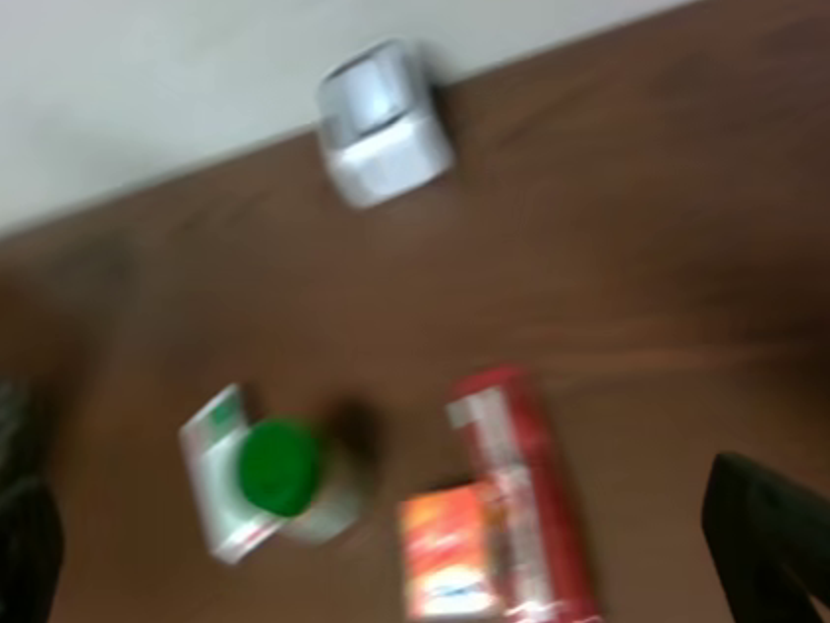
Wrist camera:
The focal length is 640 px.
fingertip plane to the orange-red snack packet	20 cm.
Cam view up-or-down from the gripper's centerline for the orange-red snack packet	Down.
the orange-red snack packet lateral side vs the fingertips	Right.
